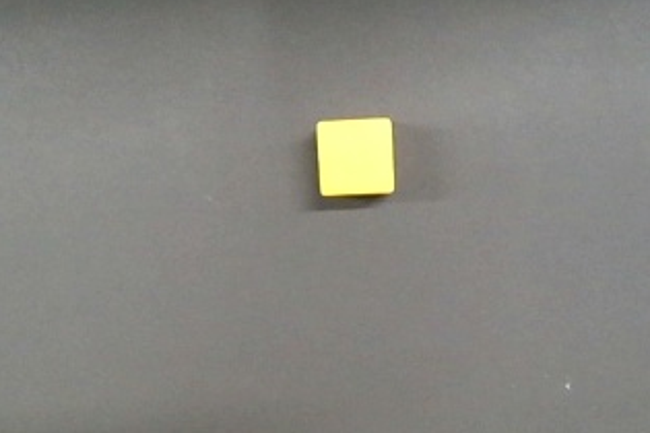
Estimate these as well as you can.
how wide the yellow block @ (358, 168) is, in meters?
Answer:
0.049 meters, roughly.
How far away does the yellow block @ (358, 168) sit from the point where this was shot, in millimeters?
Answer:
The yellow block @ (358, 168) sits about 534 millimeters away.
